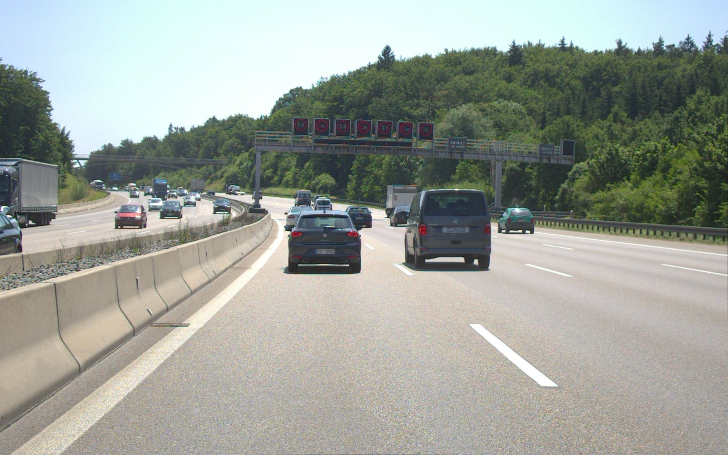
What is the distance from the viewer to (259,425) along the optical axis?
355 inches

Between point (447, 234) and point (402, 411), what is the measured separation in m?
20.9

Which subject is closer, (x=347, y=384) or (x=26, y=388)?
(x=26, y=388)

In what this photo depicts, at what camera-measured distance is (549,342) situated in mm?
14624

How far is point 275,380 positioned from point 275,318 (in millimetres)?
6143

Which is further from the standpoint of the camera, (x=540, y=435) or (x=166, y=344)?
(x=166, y=344)

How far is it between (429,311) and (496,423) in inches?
378

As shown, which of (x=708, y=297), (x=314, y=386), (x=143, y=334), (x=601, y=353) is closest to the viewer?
(x=314, y=386)

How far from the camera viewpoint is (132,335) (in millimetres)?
14130

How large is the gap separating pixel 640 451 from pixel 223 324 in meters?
9.05

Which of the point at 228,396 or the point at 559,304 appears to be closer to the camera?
the point at 228,396

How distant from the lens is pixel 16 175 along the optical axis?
7519 cm

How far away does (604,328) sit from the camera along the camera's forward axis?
16294 millimetres

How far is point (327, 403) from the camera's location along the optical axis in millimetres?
10094

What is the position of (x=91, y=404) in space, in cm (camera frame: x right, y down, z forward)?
(-205, 137, 990)

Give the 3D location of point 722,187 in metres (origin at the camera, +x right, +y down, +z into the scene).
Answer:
(20.14, -1.94, 72.58)

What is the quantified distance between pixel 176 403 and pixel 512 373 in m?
3.31

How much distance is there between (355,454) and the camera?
799 centimetres

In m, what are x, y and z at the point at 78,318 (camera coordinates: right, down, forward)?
(-2.62, 0.88, 12.00)

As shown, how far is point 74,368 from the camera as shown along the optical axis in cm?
1095

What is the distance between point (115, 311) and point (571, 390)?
556 centimetres

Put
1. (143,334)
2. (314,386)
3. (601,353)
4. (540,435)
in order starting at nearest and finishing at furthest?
(540,435)
(314,386)
(601,353)
(143,334)

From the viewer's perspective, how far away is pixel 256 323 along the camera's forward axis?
16.6 meters
